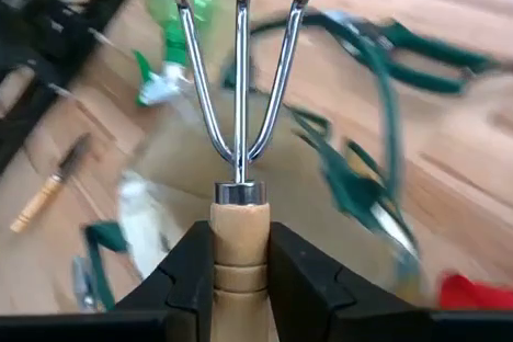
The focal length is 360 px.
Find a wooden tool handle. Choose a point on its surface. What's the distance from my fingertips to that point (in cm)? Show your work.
Where the fingertips would meet: at (244, 235), depth: about 10.9 cm
Wooden tool handle: at (53, 184), depth: about 51.2 cm
Ahead = object depth - fingertip depth = 51.2 - 10.9 = 40.3 cm
Right of the fingertips: about -23.7 cm
Down from the fingertips: about -0.5 cm
Distance = sqrt(ahead^2 + right^2 + down^2) = sqrt(40.3^2 + (-23.7)^2 + (-0.5)^2) = 46.8 cm
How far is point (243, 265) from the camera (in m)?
0.096
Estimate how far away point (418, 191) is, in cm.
28.6
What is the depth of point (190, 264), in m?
0.075
